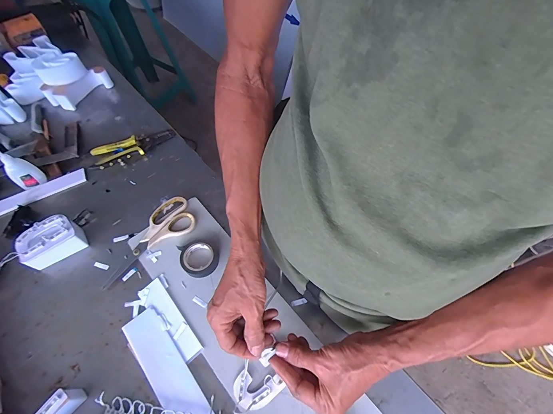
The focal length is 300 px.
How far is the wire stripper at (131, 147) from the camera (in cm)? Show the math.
Endpoints: (92, 157), (175, 134)
Actual size: about 17.6 cm
Apparent size = sqrt((175 - 92)^2 + (157 - 134)^2) = 86 px
Distance = focal length * actual size / apparent size = 300 * 17.6 / 86 = 61.4 cm
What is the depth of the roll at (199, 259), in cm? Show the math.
Endpoints: (179, 259), (219, 259)
Actual size: about 6.4 cm
Apparent size = 219 - 179 = 40 px
Distance = focal length * actual size / apparent size = 300 * 6.4 / 40 = 48.0 cm
